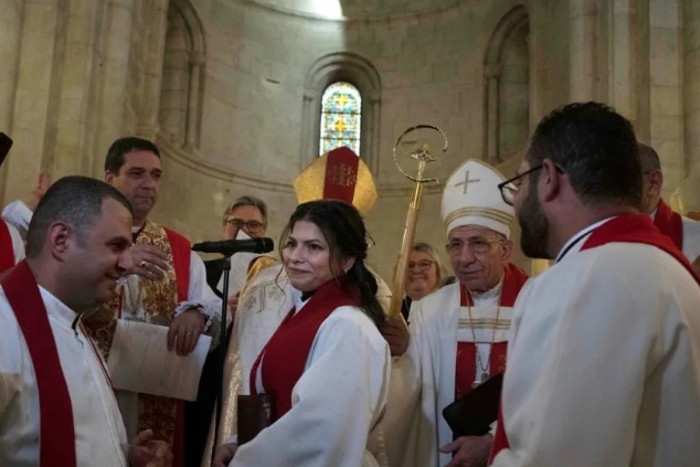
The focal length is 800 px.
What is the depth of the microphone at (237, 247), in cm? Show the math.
Edges: (192, 250), (274, 244)
Physical size parallel to the image plane ≈ 34.9 cm
Size in the image = sqrt((274 - 192)^2 + (250 - 244)^2) = 82 px
Depth = focal length * physical size / size in the image = 800 * 34.9 / 82 = 340.5 cm
